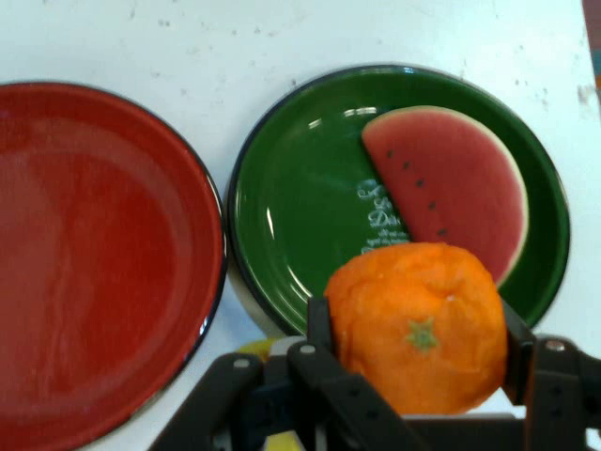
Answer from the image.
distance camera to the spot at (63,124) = 38.8 centimeters
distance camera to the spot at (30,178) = 38.7 centimeters
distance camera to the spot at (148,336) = 35.5 centimeters
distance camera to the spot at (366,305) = 15.8 centimeters
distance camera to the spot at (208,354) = 36.0 centimeters
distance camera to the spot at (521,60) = 45.7 centimeters
